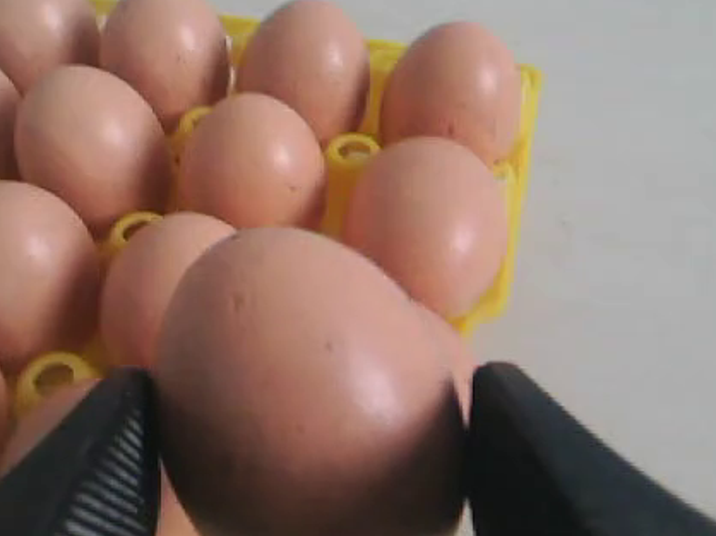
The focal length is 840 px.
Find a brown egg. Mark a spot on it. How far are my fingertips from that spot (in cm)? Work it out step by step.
Where the fingertips would meet: at (310, 434), depth: about 12.0 cm
Brown egg: at (310, 420), depth: about 9.9 cm
Ahead = object depth - fingertip depth = 9.9 - 12.0 = -2.1 cm
Right of the fingertips: about 0.0 cm
Down from the fingertips: about -0.8 cm
Total distance = sqrt(ahead^2 + right^2 + down^2) = sqrt((-2.1)^2 + 0.0^2 + (-0.8)^2) = 2.2 cm
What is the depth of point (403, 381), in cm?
10.3
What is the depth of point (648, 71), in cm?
36.1
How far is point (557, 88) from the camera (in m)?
0.354
